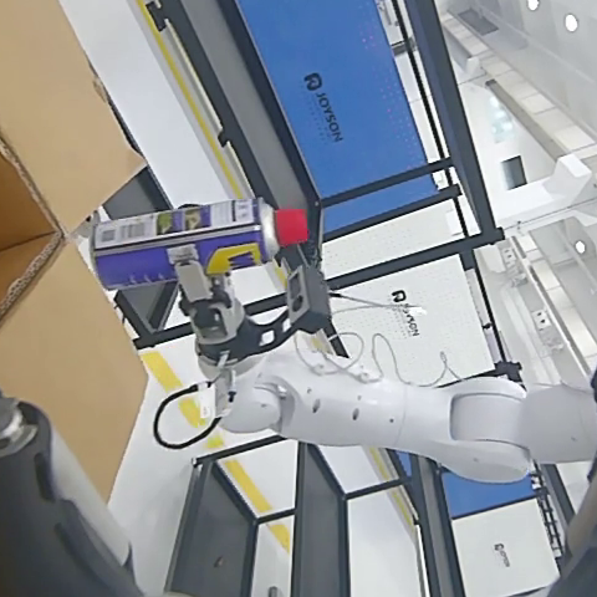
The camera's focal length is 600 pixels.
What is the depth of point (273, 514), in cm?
214.3
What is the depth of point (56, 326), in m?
0.334
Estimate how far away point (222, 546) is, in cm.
185.0
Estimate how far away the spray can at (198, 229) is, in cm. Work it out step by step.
Real span ≈ 5.8 cm
Edges: (195, 205), (204, 269)
Apparent span = √((204 - 195)² + (269 - 205)²) = 65 px
Distance from the camera = focal length · real span / apparent span = 600 · 5.8 / 65 = 53.5 cm
